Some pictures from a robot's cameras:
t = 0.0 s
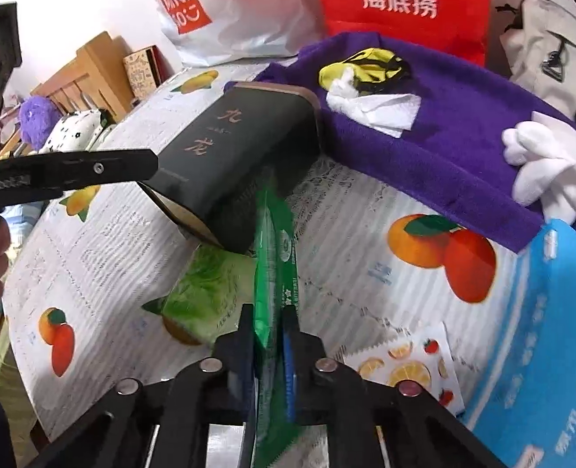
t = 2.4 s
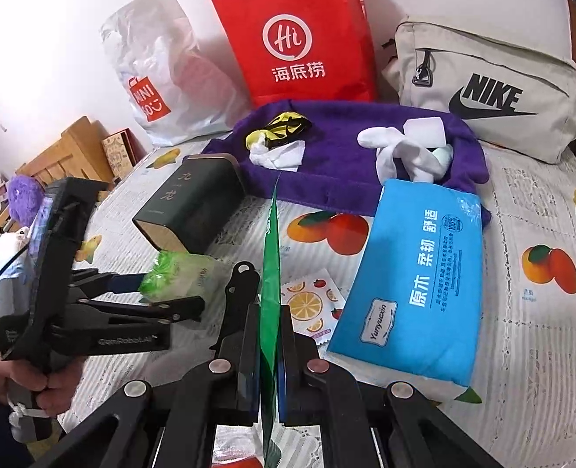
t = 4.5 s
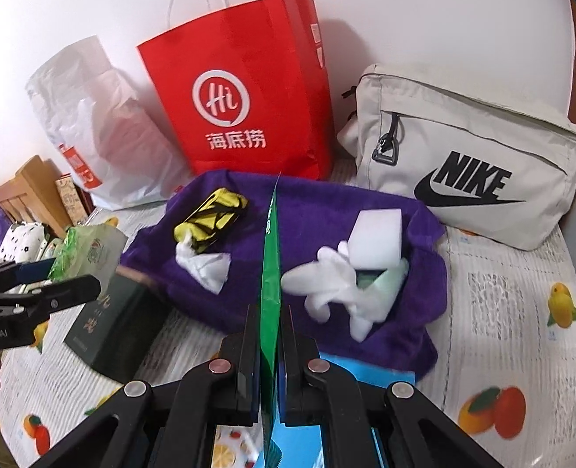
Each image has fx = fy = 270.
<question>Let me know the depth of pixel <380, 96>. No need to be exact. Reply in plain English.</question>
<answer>The camera is 29cm from pixel <380, 96>.</answer>
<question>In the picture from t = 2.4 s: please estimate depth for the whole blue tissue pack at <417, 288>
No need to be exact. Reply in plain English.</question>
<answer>14cm.</answer>
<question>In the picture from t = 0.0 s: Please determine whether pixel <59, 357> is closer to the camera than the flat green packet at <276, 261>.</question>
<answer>No.</answer>
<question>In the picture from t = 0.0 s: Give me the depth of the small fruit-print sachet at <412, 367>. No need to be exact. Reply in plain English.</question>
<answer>I'd say 12cm.</answer>
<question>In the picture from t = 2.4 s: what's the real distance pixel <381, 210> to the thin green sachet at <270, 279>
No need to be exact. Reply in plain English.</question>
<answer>Just about 13cm.</answer>
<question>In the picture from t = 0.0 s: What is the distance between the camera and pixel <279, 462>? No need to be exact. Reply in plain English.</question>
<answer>That's 11cm.</answer>
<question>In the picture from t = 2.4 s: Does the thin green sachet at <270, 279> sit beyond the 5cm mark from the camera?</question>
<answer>Yes.</answer>
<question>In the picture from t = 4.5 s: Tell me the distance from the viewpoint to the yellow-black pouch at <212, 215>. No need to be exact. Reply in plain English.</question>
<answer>35cm from the camera.</answer>
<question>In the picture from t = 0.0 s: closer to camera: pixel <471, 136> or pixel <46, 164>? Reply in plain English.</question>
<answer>Looks like pixel <46, 164>.</answer>
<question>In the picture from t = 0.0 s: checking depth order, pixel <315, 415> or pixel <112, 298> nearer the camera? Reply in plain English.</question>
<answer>That would be pixel <315, 415>.</answer>
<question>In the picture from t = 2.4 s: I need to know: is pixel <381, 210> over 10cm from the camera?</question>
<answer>Yes.</answer>
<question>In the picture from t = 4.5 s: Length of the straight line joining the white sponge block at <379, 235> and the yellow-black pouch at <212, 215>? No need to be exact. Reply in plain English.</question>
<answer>~22cm</answer>
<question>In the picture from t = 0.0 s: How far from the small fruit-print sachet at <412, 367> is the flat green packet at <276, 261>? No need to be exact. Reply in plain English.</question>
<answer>Best guess: 10cm.</answer>
